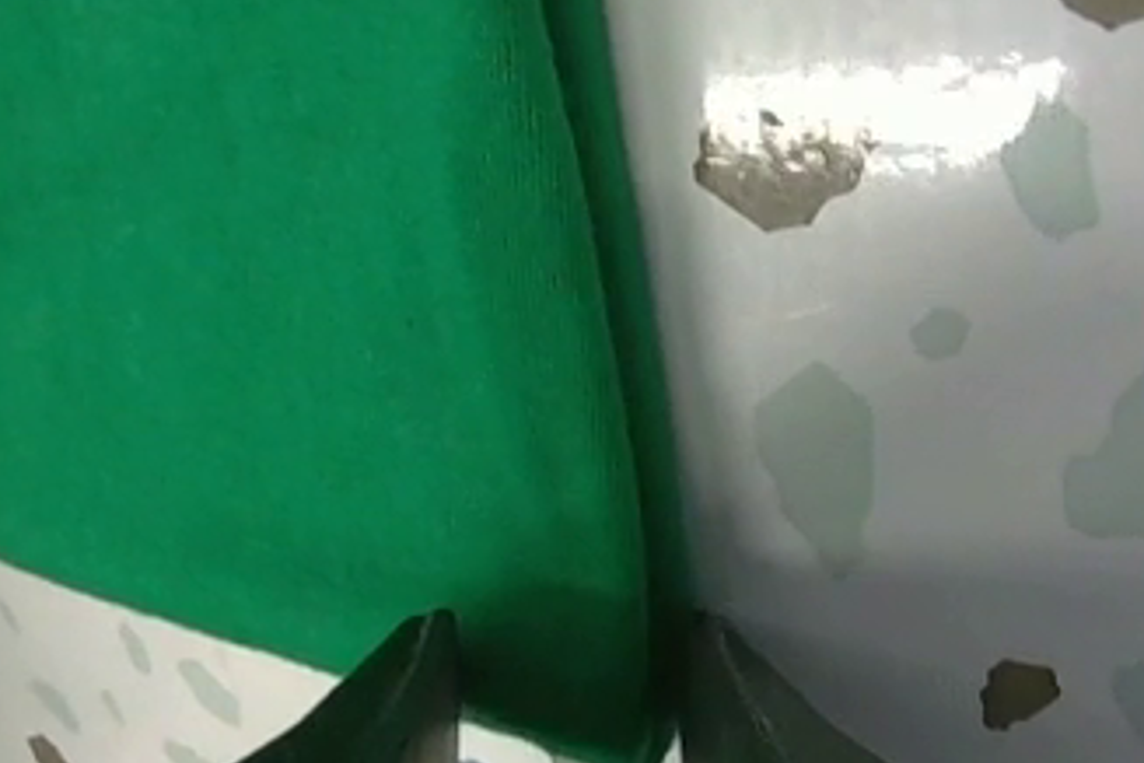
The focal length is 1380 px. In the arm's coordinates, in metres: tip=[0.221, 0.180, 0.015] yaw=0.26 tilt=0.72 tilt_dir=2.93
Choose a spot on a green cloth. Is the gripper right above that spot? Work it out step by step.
Green cloth: pixel (75, 26)
Where the gripper would land: (584, 635)
Gap right in the picture ≈ -0.072 m
Gap up in the picture ≈ 0.054 m
Picture right, in the arm's axes = (cos(yaw), sin(yaw)) = (cos(0.26), sin(0.26)) = (0.966, 0.257)
Picture up, in the arm's axes = (-sin(yaw), cos(yaw)) = (-0.257, 0.966)
Move = gap right · picture right + gap up · picture up = -0.072 · (0.966, 0.257) + 0.054 · (-0.257, 0.966) = (-0.083, 0.034) m
Target = tip + move = (0.221, 0.180) + (-0.083, 0.034) = (0.138, 0.214) m
Distance to move = √((-0.083)² + 0.034²) = 0.090 m
Lined up (within 0.02 m)? 0.090 ≥ 0.02, so no
